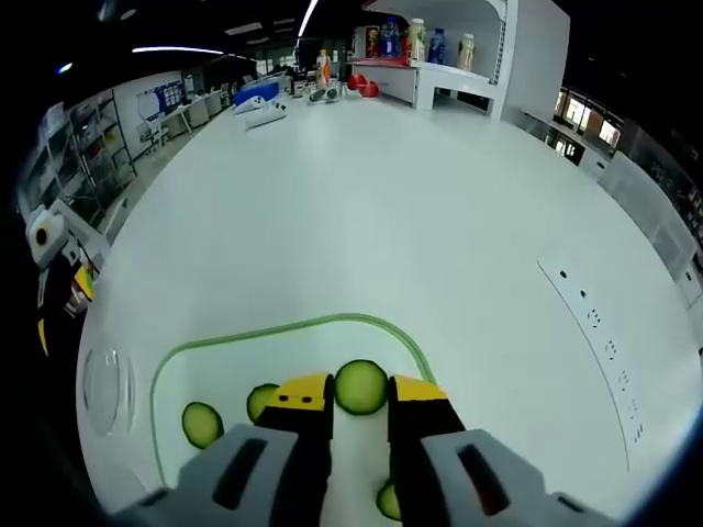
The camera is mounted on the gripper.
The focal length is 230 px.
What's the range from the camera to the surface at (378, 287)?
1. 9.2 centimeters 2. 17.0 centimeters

2

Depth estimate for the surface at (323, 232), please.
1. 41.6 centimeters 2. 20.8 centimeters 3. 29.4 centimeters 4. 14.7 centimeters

2

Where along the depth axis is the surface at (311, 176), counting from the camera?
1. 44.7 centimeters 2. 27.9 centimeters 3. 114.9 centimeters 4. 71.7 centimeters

2

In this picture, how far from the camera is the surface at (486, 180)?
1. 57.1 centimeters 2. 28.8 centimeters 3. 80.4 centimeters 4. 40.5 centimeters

2

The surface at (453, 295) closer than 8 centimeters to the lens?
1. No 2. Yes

1

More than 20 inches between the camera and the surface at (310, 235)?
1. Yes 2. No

2

